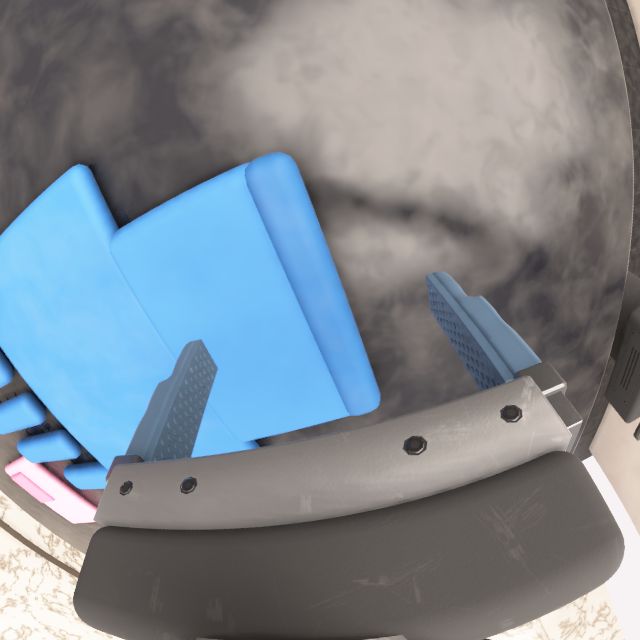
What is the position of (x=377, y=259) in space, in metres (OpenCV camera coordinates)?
(0.041, -0.043, 0.229)

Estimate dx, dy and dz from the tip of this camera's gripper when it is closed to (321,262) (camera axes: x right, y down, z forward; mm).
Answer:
(4, -38, 48)

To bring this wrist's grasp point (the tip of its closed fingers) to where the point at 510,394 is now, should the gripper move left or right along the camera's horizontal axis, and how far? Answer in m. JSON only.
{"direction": "right", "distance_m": 0.043}

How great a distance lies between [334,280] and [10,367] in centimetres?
38.0

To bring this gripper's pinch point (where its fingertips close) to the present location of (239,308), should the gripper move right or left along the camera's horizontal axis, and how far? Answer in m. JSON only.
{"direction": "left", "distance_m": 0.052}

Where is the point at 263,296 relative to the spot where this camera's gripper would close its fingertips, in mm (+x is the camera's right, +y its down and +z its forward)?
(-35, -18, 61)

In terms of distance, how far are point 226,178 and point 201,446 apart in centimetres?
24.6

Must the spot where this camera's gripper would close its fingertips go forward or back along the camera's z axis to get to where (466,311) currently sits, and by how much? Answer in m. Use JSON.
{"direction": "back", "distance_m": 0.045}

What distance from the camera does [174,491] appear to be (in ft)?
0.209

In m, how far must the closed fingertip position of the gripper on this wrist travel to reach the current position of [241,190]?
0.093

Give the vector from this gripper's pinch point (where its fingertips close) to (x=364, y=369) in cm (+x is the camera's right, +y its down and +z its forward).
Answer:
(3.7, 3.6, 9.5)

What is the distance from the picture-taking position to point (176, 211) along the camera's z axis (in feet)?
0.602

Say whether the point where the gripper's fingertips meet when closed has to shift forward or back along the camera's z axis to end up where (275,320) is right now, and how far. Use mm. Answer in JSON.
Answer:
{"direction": "forward", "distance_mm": 71}

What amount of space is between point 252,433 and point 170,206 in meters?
0.204

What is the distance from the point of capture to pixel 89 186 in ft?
0.568

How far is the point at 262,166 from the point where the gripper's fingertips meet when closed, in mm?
96

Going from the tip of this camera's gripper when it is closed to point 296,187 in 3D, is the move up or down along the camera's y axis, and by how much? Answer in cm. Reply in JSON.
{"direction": "up", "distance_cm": 7.9}

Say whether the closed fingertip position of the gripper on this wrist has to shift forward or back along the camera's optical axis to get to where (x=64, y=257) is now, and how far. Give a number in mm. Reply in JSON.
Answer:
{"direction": "forward", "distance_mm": 36}

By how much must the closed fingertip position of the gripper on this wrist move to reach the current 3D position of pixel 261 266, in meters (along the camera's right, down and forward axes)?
(-0.034, -0.036, 0.050)

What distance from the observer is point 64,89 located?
0.145 meters
